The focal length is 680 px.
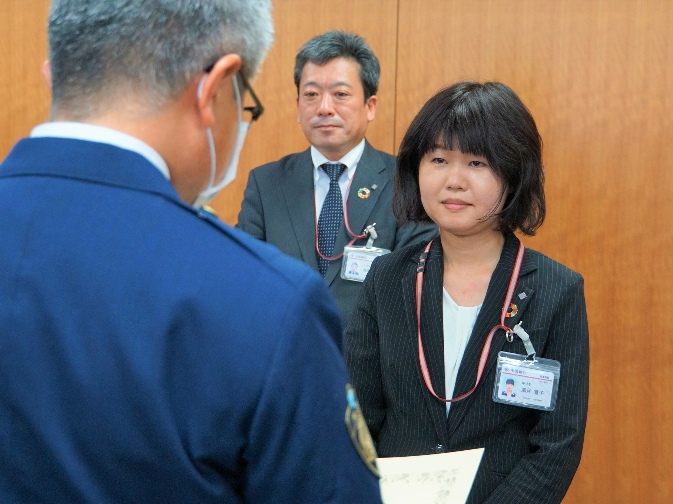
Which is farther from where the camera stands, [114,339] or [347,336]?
[347,336]

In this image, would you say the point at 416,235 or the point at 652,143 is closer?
the point at 416,235

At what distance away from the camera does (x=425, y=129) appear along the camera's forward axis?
1792 mm

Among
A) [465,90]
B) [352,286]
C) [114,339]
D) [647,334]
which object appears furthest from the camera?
[647,334]

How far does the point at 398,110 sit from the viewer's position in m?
3.63

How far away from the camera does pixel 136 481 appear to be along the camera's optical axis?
0.69 meters

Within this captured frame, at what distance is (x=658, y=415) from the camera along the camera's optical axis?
3390 mm

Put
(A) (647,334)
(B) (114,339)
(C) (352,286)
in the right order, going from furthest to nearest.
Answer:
1. (A) (647,334)
2. (C) (352,286)
3. (B) (114,339)

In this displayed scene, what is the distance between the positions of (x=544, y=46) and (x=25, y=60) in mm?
2872

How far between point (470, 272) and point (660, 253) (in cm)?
201

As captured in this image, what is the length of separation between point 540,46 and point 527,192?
196cm

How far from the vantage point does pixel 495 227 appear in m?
1.83

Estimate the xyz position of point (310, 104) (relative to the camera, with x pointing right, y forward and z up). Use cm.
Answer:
(-11, 295, 64)

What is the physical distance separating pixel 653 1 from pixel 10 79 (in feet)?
11.4

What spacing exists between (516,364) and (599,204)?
2.11m

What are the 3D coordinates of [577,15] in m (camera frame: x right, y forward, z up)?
(1.19, 3.41, 1.17)

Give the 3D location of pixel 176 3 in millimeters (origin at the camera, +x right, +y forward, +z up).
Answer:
(-172, 731, 268)

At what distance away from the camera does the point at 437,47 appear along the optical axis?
141 inches

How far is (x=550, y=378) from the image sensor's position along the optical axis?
1.60m

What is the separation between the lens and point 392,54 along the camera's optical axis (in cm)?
362

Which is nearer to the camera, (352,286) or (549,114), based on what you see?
(352,286)

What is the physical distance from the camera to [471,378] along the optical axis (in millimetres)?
1650

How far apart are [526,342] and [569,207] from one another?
204cm
